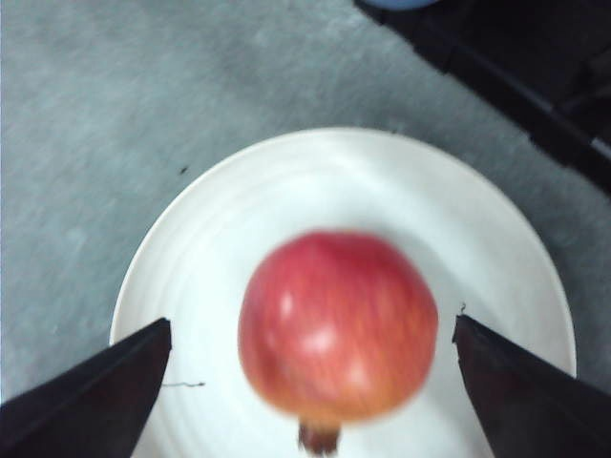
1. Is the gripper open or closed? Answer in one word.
Open
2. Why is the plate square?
The plate is actually round, not square.
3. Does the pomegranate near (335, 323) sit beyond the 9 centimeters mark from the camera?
Yes.
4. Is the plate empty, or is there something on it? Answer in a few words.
Holding a red fruit
